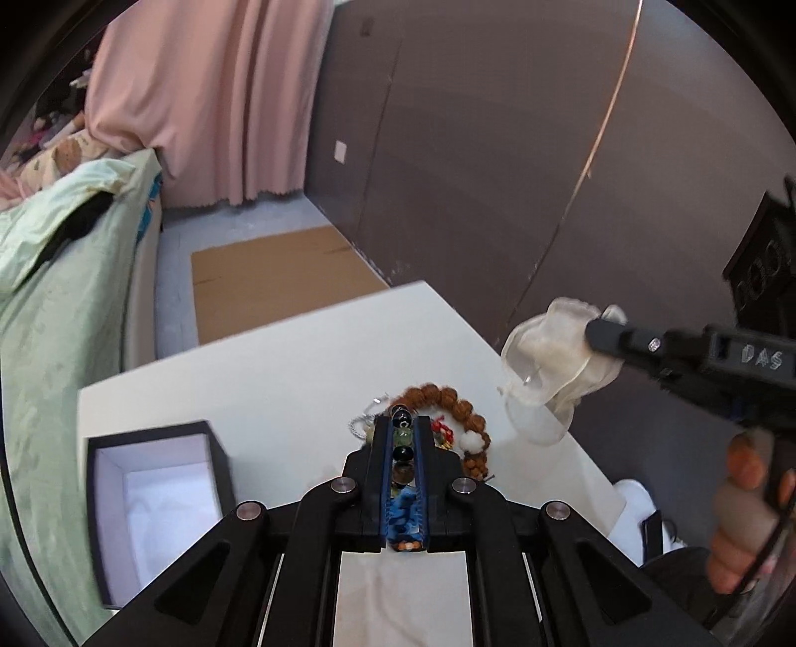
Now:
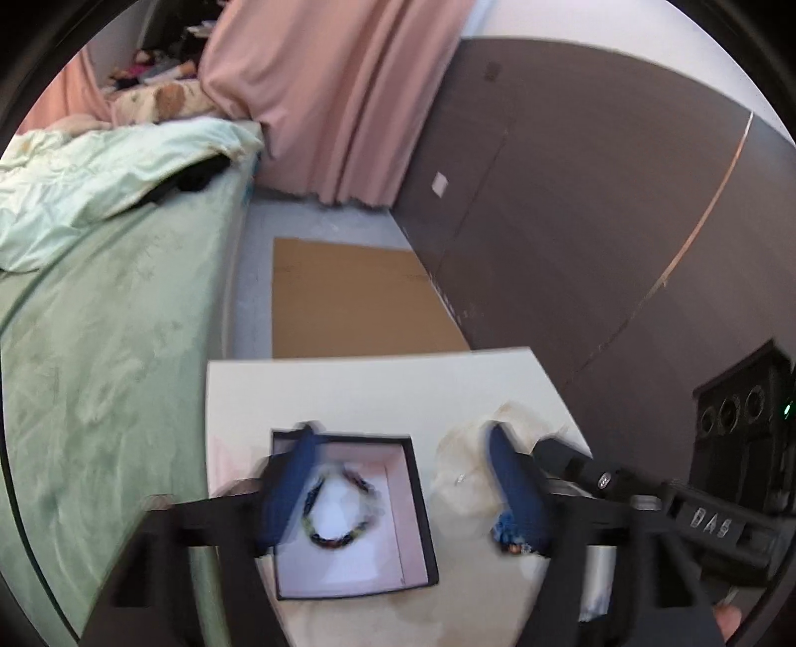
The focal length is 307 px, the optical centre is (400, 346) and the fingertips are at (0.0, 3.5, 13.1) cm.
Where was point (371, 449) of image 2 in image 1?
[177, 443]
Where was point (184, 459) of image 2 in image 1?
[69, 490]
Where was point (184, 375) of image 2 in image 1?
[65, 409]
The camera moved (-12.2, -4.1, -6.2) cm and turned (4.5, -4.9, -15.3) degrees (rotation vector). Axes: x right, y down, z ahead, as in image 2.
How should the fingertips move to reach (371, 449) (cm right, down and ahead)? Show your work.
In image 1: (177, 443)
Lens distortion: too large to triangulate
Depth by eye: about 22.6 cm
Right of the camera: about -2.2 cm
Down from the camera: about 7.9 cm
From the fingertips = (right, down, depth) - fingertips = (-2.2, 7.9, 22.6) - (0.0, 3.5, 13.1) = (-2.2, 4.4, 9.5) cm
Between the fingers? no
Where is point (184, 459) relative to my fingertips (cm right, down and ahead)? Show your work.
In image 1: (69, 490)
Lens distortion: too large to triangulate
Depth by eye: about 20.1 cm
Right of the camera: about -18.4 cm
Down from the camera: about 9.7 cm
From the fingertips = (right, down, depth) - fingertips = (-18.4, 9.7, 20.1) - (0.0, 3.5, 13.1) = (-18.4, 6.2, 7.0) cm
Between the fingers? no
